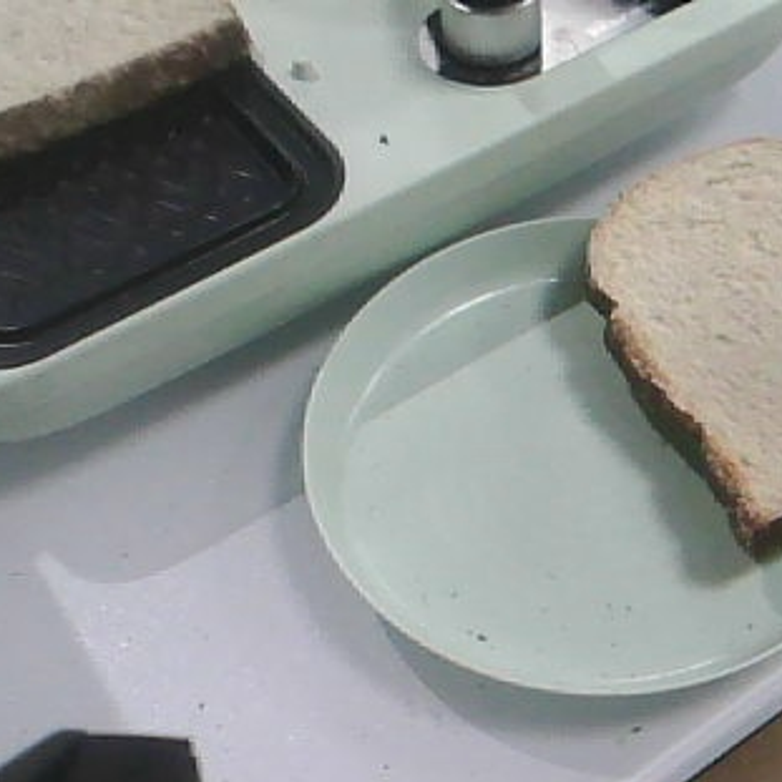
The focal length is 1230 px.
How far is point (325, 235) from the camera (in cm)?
38.3
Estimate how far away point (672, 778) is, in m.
0.346
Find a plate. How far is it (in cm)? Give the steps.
Pixel: (501, 501)
Opposite edges: (362, 309), (756, 660)
Size in pixels = √((756 − 362)² + (660 − 309)²) = 528 px
Physical size ≈ 17.1 cm
Distance = focal length × physical size ÷ size in pixels = 1230 × 17.1 ÷ 528 = 39.8 cm
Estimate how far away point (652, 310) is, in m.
0.391
